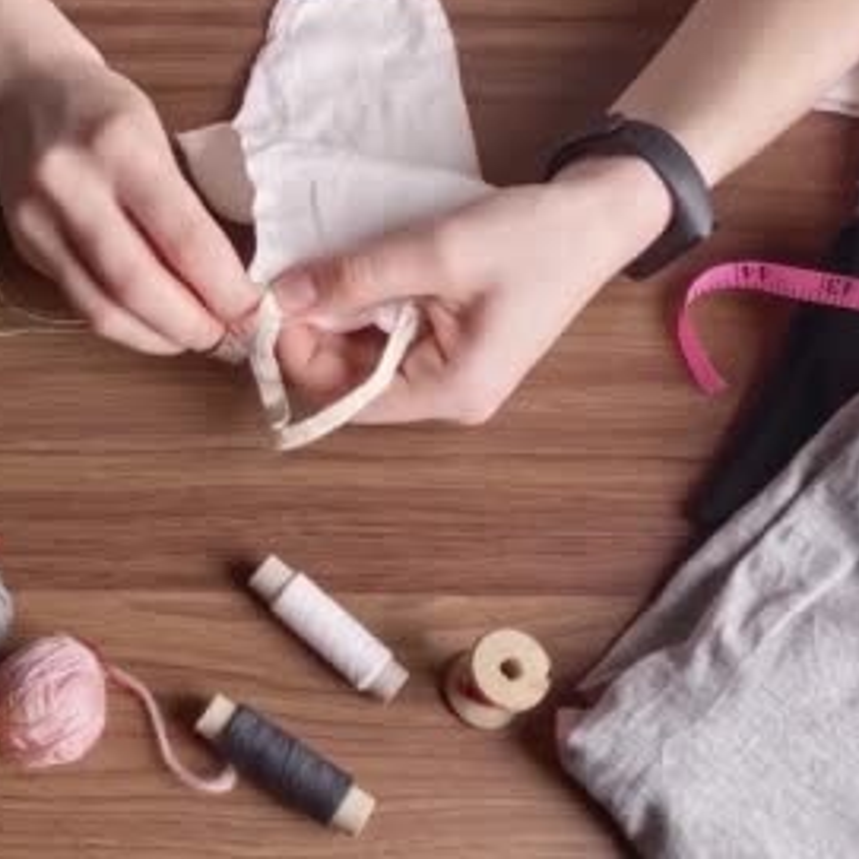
Q1. Say the depth of the dark thread spool located at (x=286, y=765).
A1. Roughly 67.2 centimetres.

Q2. depth of the spot at (x=521, y=473)
A2. Roughly 73.9 centimetres.

Q3. How far away from the viewer does the spot at (x=413, y=134) sit?
A3. Roughly 80.3 centimetres.

Q4. how far away is the spot at (x=534, y=597) from the camera in this shot
A4. Roughly 71.8 centimetres.

Q5. Please report the distance between the lens and the spot at (x=486, y=96).
A5. Roughly 81.3 centimetres.

Q6. What's the straight distance from the dark thread spool located at (x=286, y=765) over to the spot at (x=413, y=134)?
A6. Roughly 29.4 centimetres.

